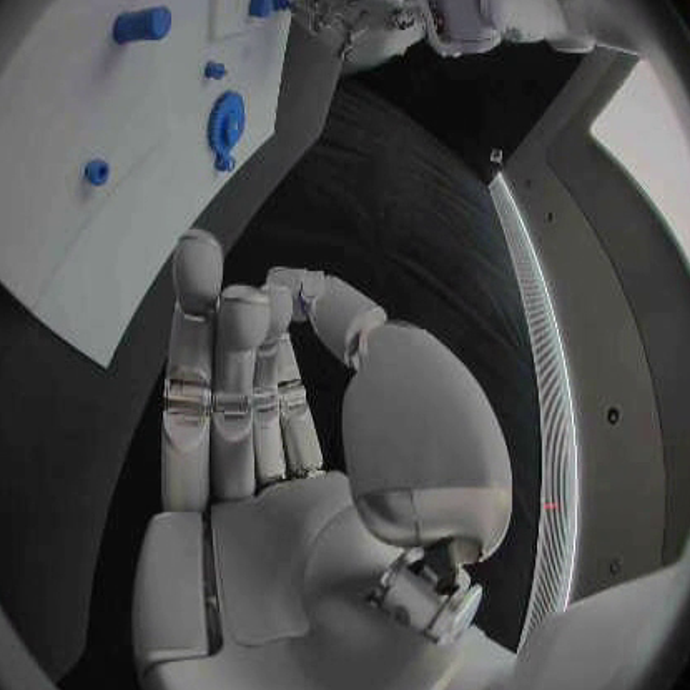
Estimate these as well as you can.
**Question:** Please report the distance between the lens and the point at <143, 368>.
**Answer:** 0.223 m.

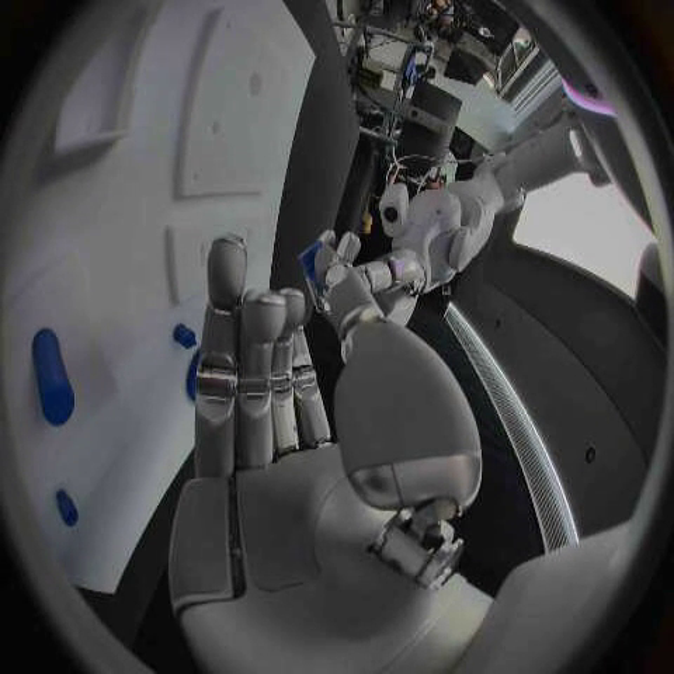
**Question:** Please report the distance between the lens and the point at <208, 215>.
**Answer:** 0.121 m.

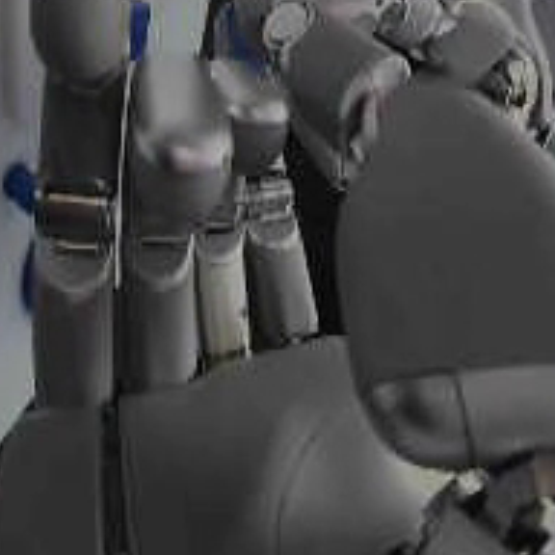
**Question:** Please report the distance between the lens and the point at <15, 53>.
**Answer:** 0.115 m.

